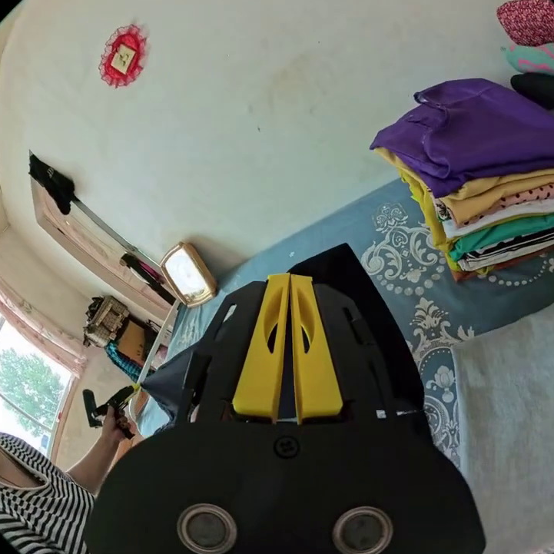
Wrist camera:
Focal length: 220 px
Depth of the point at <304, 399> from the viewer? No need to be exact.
Close to 6 centimeters.
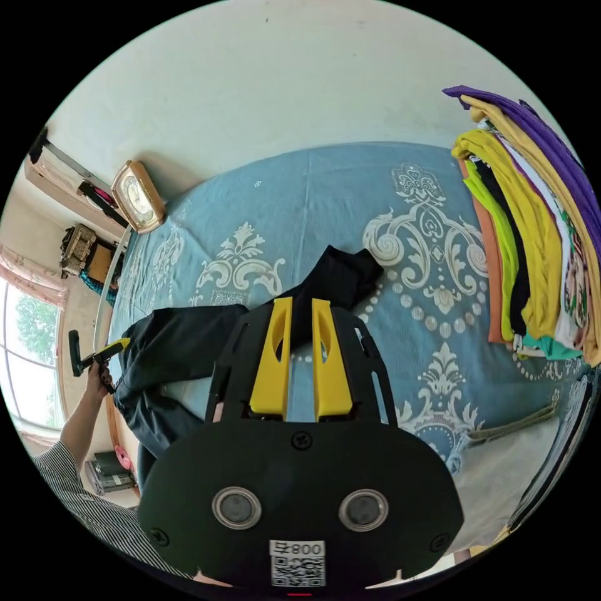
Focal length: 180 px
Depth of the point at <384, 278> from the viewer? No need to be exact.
Close to 19 centimeters.
